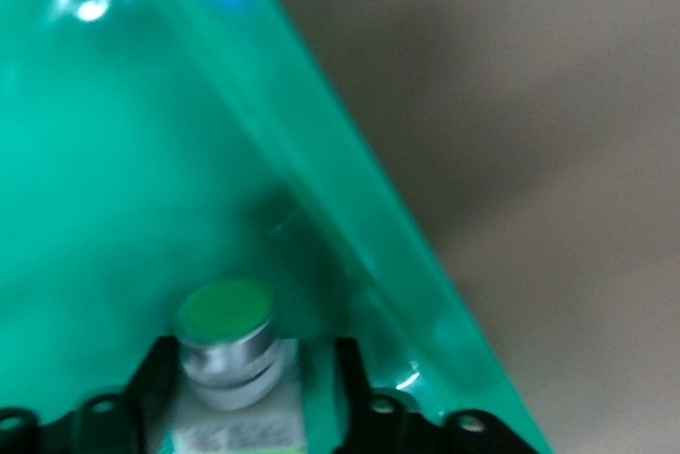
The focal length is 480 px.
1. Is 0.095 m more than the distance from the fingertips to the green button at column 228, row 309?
Yes.
